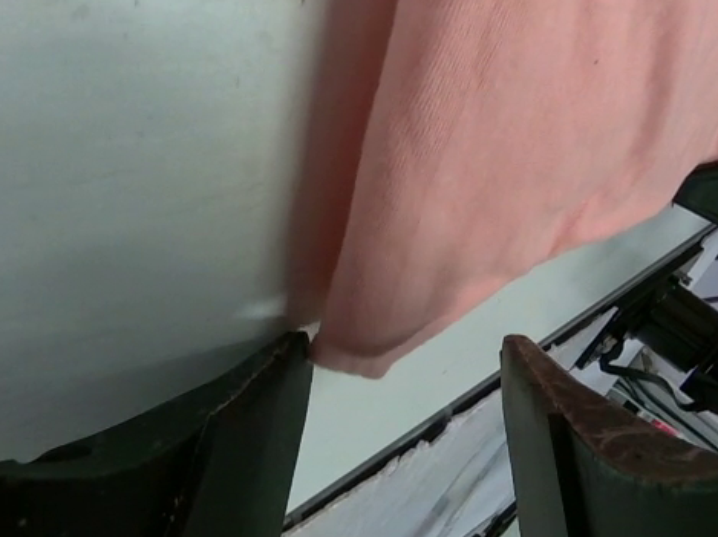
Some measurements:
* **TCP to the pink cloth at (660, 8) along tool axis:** 54 millimetres
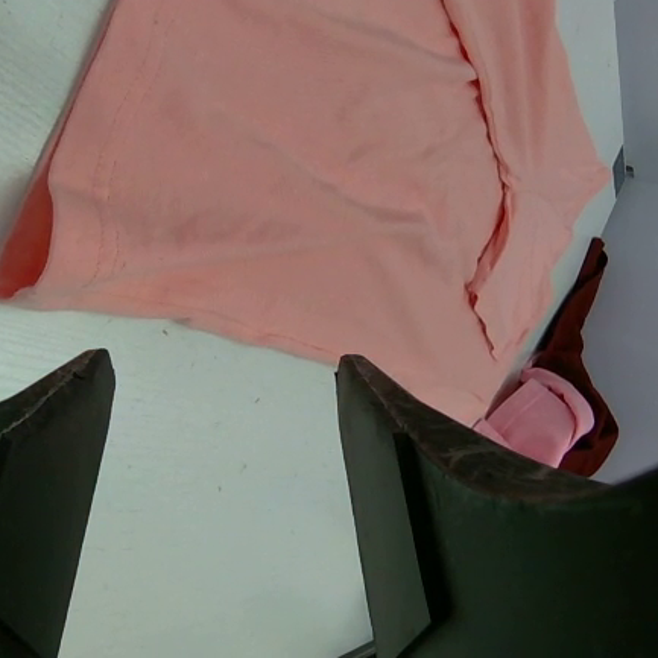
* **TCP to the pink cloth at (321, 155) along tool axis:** 167 millimetres
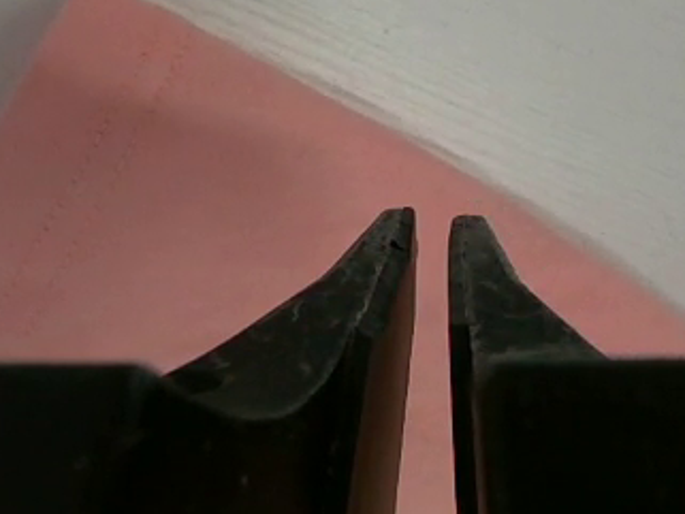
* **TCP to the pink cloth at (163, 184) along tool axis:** 33 millimetres
